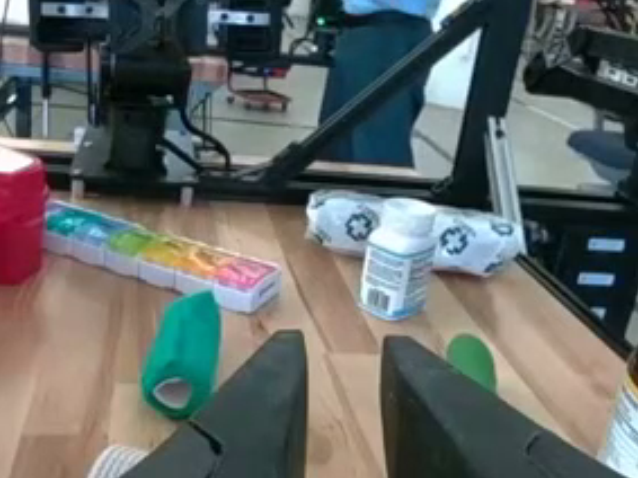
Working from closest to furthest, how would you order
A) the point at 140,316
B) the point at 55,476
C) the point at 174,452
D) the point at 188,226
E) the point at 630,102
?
the point at 174,452 → the point at 55,476 → the point at 140,316 → the point at 188,226 → the point at 630,102

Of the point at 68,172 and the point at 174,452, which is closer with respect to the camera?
the point at 174,452

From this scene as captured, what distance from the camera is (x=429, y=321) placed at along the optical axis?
22.30 inches

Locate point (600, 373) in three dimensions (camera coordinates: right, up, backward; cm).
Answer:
(19.8, -9.4, -52.1)

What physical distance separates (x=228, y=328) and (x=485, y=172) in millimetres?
427

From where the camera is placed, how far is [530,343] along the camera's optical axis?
0.549 m

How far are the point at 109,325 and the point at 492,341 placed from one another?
0.277 metres

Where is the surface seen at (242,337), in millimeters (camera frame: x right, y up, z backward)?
(-53, -67, -498)

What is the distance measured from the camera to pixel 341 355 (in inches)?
19.55

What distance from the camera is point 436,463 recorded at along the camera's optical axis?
7.9 cm

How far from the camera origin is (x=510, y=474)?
0.218 ft

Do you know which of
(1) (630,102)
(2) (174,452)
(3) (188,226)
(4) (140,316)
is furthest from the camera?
(1) (630,102)

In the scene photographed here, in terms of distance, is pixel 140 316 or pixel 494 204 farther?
pixel 494 204

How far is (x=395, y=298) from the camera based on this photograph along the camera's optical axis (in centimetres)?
55.6

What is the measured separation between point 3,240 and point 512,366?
372 mm

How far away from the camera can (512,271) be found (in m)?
0.689

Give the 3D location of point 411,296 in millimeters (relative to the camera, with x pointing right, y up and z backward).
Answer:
(70, -44, -565)

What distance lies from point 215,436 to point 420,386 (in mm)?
27

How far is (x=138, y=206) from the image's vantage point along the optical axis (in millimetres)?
719

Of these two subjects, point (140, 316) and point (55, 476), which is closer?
point (55, 476)

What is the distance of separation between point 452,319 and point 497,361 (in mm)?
66

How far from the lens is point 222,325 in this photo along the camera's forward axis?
20.00 inches

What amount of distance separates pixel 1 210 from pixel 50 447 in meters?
0.217
